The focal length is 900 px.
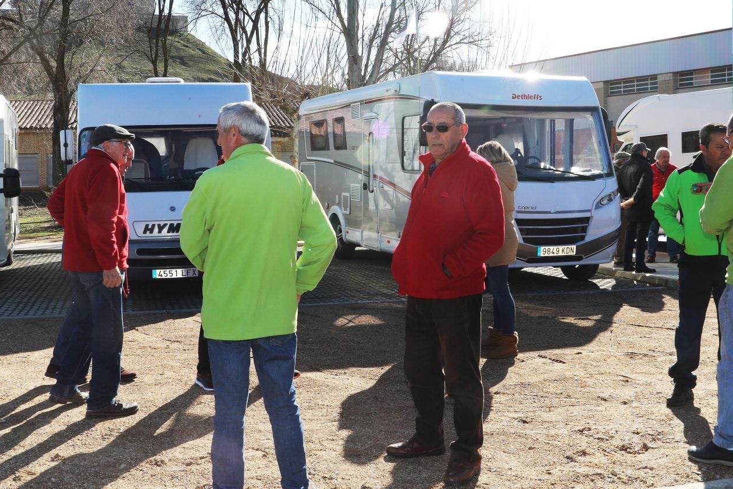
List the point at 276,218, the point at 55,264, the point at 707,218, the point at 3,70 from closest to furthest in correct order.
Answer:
the point at 276,218 → the point at 707,218 → the point at 55,264 → the point at 3,70

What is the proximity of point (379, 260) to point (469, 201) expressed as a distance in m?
11.6

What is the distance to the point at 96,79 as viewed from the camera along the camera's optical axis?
1465 inches

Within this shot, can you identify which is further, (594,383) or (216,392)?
(594,383)

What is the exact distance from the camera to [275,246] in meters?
4.05

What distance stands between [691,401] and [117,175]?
4.19 meters

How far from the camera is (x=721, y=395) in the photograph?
5.06m

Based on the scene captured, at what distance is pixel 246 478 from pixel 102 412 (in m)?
1.62

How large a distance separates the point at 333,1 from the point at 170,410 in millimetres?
23878

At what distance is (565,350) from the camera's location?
829 cm

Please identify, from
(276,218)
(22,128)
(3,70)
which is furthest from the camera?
(22,128)

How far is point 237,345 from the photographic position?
13.5 feet

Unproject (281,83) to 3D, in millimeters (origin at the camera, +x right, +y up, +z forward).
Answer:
(-2991, 5653, 31158)

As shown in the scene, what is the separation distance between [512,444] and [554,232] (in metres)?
6.55

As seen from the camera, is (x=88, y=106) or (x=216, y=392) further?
(x=88, y=106)

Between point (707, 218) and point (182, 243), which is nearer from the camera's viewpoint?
point (182, 243)

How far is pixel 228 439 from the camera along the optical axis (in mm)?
4182

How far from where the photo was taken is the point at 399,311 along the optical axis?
410 inches

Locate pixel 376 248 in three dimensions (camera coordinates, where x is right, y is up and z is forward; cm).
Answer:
(15, -6, 1342)

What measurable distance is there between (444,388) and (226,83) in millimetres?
7038

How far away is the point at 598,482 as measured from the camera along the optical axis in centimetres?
473

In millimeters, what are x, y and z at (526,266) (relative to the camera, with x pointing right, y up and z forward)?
(2115, -288, 12049)

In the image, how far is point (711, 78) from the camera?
38405mm
